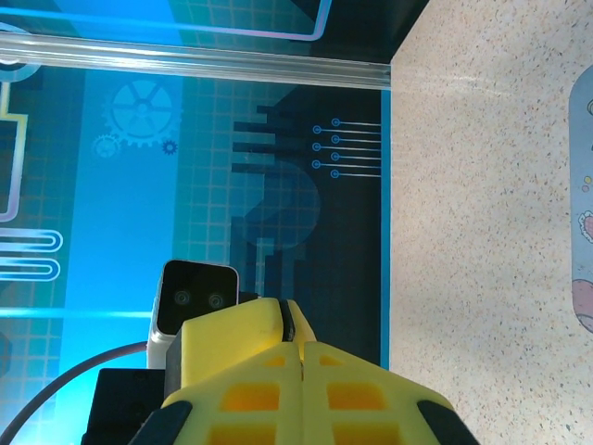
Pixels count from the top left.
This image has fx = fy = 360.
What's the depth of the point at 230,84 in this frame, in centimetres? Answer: It's roughly 74.2 cm from the lens.
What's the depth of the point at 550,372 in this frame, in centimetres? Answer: It's roughly 28.2 cm from the lens.
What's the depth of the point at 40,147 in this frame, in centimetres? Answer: It's roughly 69.3 cm from the lens.
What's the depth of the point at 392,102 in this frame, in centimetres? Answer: It's roughly 67.8 cm from the lens.
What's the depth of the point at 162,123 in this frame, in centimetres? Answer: It's roughly 72.1 cm from the lens.
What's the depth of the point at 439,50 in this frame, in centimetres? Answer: It's roughly 49.4 cm from the lens.
